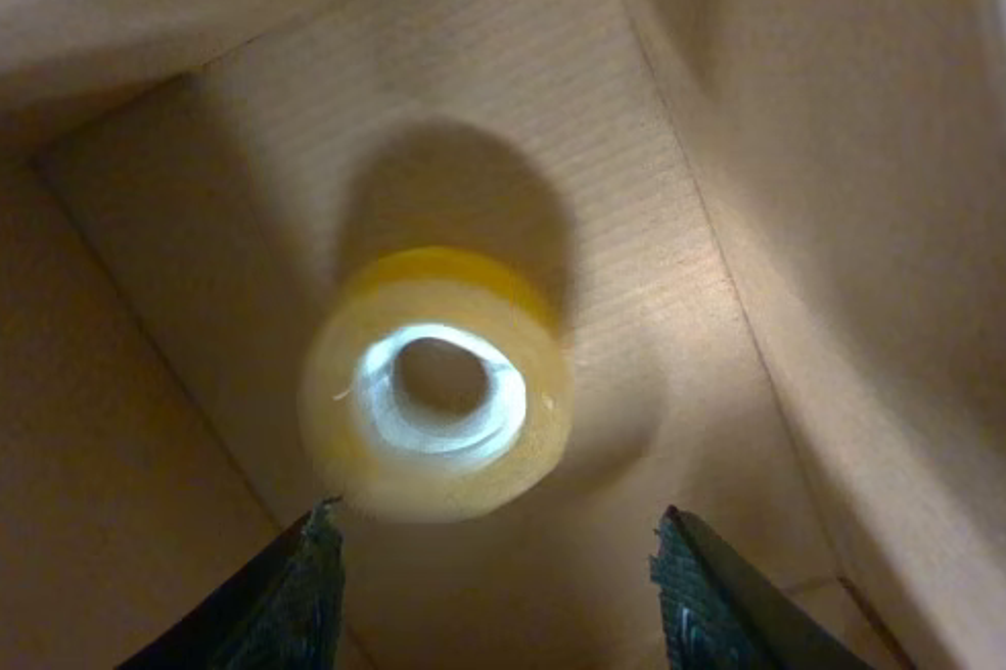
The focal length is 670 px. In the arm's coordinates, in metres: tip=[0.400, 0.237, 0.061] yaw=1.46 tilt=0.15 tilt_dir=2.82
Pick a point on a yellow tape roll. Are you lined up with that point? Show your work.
Yellow tape roll: at (430, 454)
Going straight down, the gripper lands at: (496, 383)
Gap right in the image ≈ -0.015 m
Gap up in the image ≈ -0.018 m
Image right, in the arm's axes = (cos(yaw), sin(yaw)) = (cos(1.46), sin(1.46)) = (0.111, 0.994)
Image up, in the arm's axes = (-sin(yaw), cos(yaw)) = (-0.994, 0.111)
Move = gap right × image right + gap up × image up = -0.015 × (0.111, 0.994) + (-0.018) × (-0.994, 0.111) = (0.016, -0.017) m
Goal = tip + move = (0.400, 0.237) + (0.016, -0.017) = (0.416, 0.220) m
Length of the move = √(0.016² + (-0.017)²) = 0.023 m
Lined up (within 0.02 m)? 0.023 ≥ 0.02, so no
